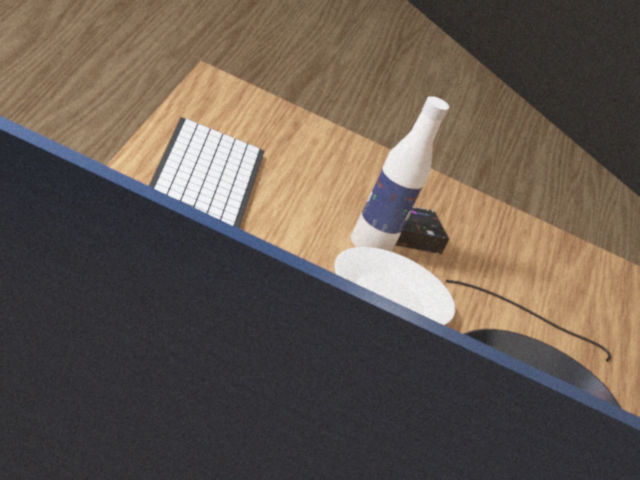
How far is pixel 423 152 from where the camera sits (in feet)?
6.675

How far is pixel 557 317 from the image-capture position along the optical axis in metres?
2.157

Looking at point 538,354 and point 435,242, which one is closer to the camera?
point 538,354

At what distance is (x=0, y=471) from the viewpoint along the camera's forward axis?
1457 mm

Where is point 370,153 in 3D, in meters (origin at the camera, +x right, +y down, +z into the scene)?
(0.077, -0.132, 2.366)

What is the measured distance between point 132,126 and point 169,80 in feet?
1.065

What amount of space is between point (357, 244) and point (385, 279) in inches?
3.05

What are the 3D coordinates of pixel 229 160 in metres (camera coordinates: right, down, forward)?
(-0.125, -0.110, 2.138)

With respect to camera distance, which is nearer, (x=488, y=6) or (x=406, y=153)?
(x=406, y=153)

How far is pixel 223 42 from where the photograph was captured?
4384 mm

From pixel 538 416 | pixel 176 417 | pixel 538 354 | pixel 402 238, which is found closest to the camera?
pixel 538 416

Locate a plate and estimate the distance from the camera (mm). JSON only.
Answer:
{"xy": [397, 281], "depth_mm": 2063}

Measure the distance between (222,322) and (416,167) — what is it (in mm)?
755

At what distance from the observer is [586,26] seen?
469.3 centimetres

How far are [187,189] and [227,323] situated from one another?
2.353 ft

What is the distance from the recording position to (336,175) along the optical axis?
226.2 cm

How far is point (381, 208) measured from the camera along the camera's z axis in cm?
207.0

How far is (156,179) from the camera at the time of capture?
2025 millimetres
